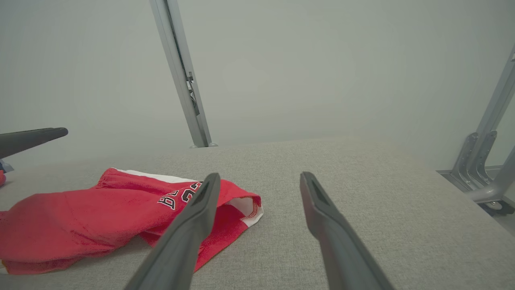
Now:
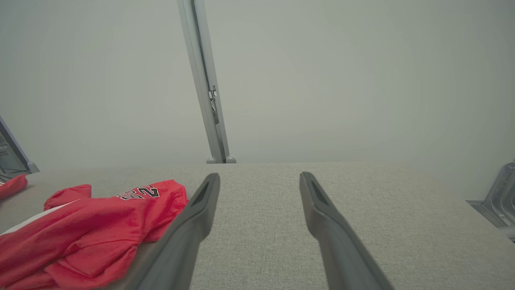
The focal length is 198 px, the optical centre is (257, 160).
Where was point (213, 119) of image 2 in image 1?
[193, 109]
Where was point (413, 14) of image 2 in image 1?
out of view
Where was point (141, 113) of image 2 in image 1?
[119, 105]
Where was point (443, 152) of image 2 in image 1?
[411, 127]
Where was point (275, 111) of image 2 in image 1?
[254, 96]
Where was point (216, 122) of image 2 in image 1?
[197, 113]
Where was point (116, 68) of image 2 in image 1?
[89, 60]
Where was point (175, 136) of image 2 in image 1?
[156, 127]
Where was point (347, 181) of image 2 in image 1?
[320, 153]
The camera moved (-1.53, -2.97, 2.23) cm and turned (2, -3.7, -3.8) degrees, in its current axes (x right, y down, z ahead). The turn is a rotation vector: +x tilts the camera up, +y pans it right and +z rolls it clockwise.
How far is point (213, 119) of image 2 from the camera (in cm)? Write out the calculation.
Same point in image 1: (193, 109)
Lens distortion: small
With the camera's turn undone = (193, 109) rotated by (-2, 3.7, 3.8) degrees = (210, 114)
Shift in y = 114 - 119 = -5 px, too small to triangulate
Depth ≈ 70.8 cm
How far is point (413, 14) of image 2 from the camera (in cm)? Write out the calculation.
Same point in image 1: out of view, so can't triangulate
Depth ≈ 47.9 cm
